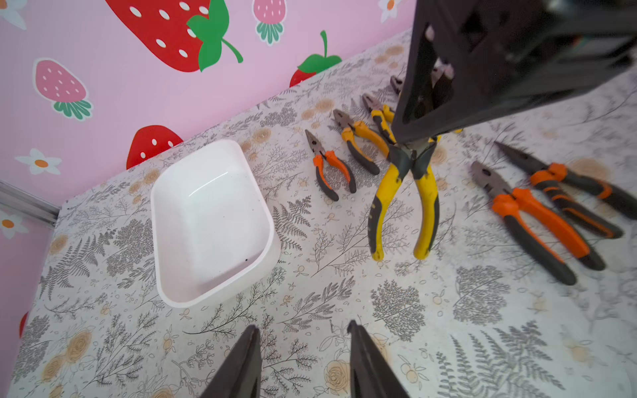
### With the camera held level facing south, which way from centre lies the glossy white storage box located at (215, 238), west or east?
a) west b) east
b

### Which way should the glossy white storage box located at (215, 238) slide to reach the farther side edge of the photo, right or left?
a) left b) right
b

